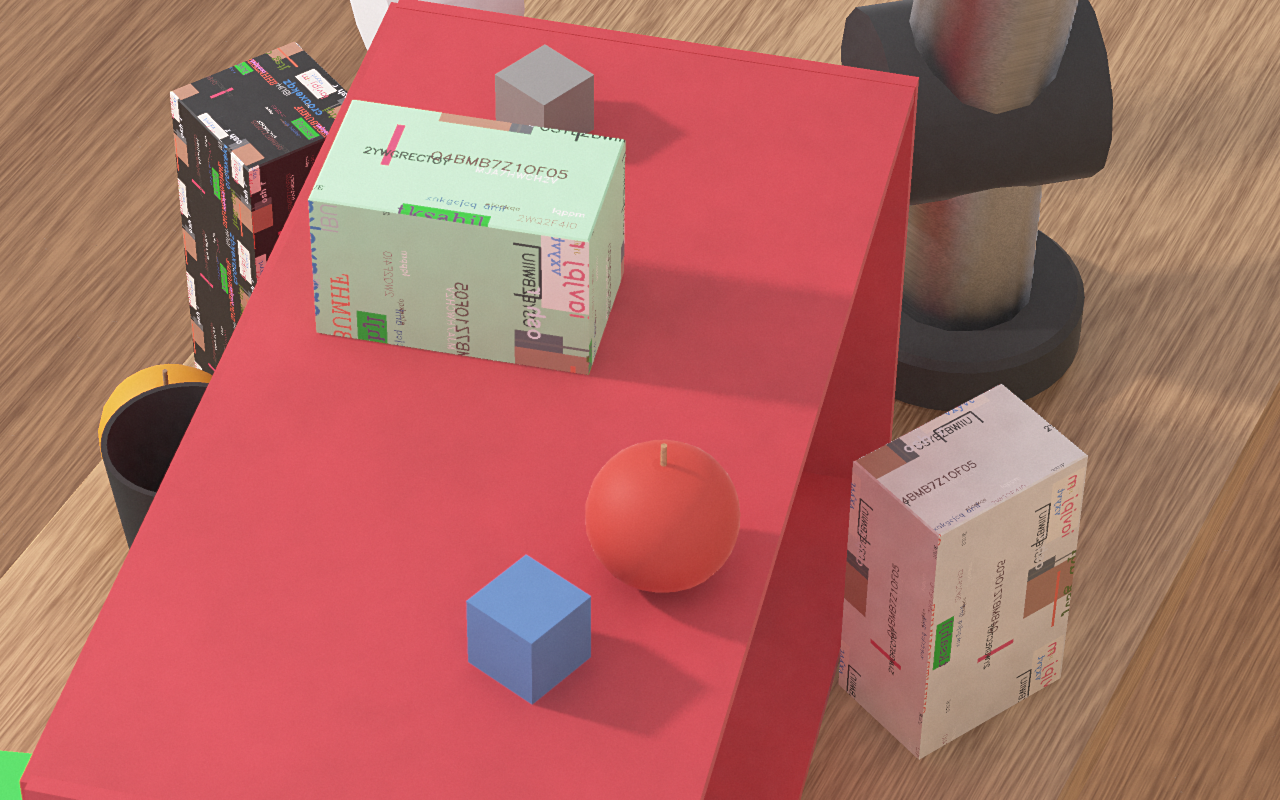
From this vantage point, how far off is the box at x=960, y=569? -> about 1.75 m
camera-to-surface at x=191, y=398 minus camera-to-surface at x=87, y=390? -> about -1.32 m
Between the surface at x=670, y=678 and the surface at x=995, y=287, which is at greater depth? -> the surface at x=995, y=287
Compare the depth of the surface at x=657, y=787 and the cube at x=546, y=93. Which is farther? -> the cube at x=546, y=93
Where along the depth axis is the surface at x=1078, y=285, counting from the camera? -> about 2.03 m
